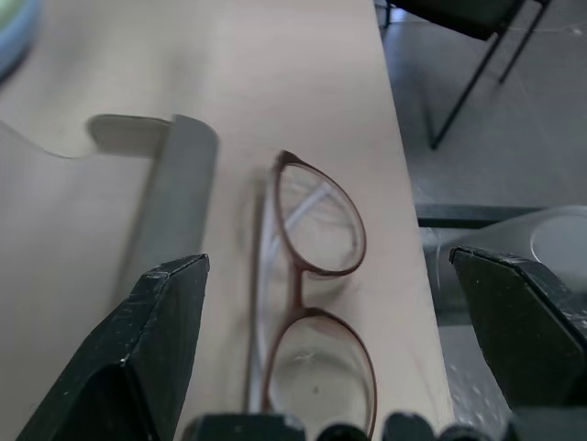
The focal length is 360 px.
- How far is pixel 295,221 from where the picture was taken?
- around 149 mm
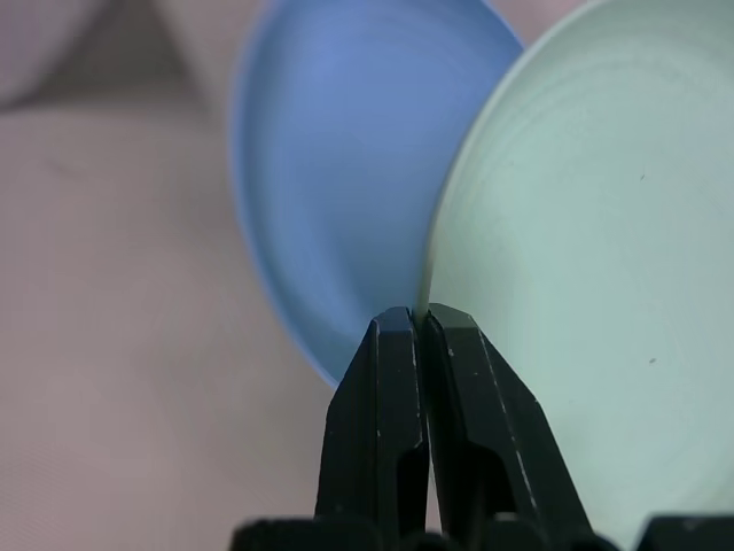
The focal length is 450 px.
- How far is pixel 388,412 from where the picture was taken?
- around 66 mm
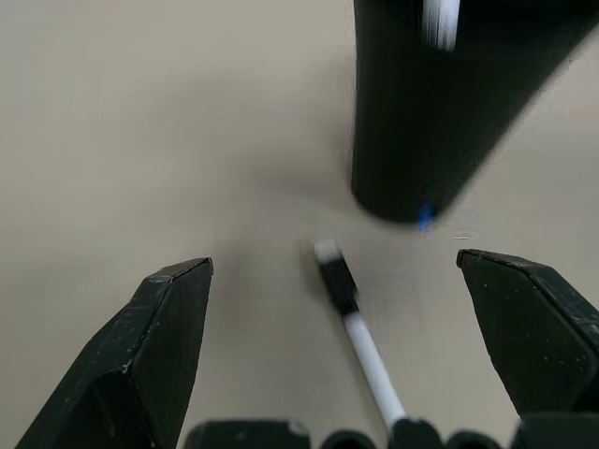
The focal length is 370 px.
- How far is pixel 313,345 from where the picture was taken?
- around 167 mm
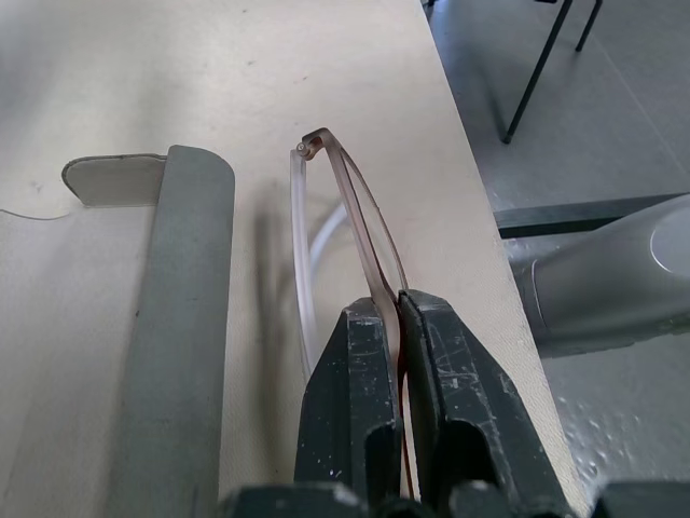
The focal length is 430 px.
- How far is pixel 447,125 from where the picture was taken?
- around 161 mm
